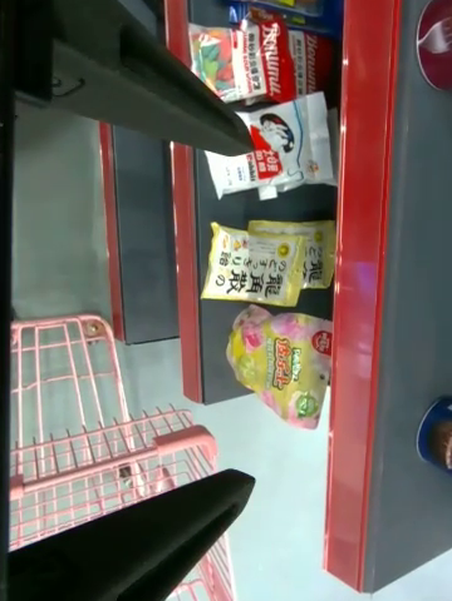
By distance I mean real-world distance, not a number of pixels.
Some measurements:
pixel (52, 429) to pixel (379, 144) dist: 116 centimetres
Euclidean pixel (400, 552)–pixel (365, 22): 47 centimetres
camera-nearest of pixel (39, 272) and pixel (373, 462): pixel (373, 462)
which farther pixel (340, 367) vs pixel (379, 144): pixel (340, 367)
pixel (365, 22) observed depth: 29 centimetres
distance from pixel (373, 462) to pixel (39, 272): 97 centimetres
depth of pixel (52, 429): 117 centimetres
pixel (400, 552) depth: 41 centimetres
